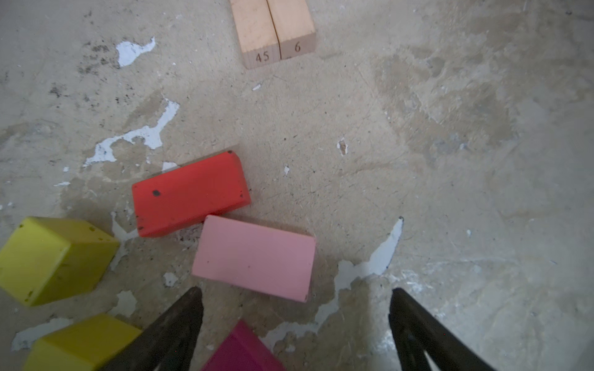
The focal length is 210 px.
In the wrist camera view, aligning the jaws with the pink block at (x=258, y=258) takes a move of 0.7in to the left and 0.3in up.
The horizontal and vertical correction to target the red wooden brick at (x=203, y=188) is 2.0in to the left and 1.3in up.
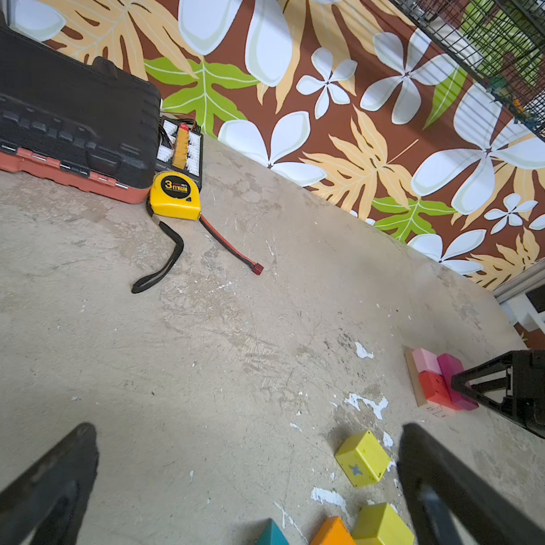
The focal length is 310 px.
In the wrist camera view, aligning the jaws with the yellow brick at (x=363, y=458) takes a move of 4.0in to the right and 6.6in down.
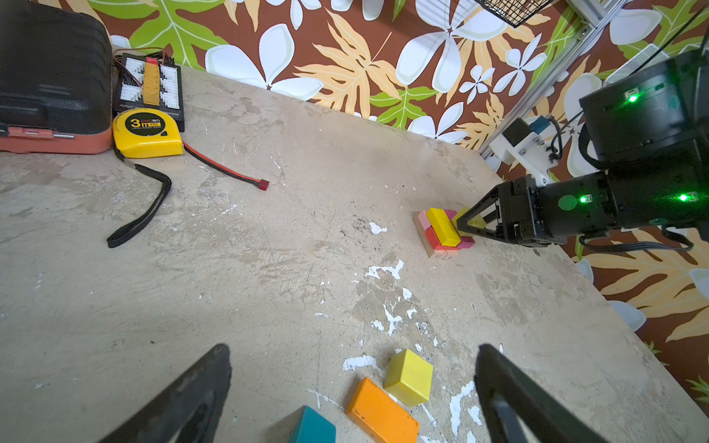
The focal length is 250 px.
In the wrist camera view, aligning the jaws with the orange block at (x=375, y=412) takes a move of 0.8in to the right and 5.3in down.
